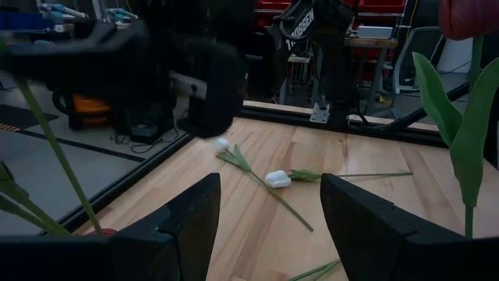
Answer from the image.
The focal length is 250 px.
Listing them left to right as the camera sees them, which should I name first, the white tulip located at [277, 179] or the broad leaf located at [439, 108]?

The white tulip.

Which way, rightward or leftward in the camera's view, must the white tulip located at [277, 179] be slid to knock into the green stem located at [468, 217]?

Rightward.

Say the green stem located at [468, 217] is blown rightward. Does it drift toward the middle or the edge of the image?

The edge.

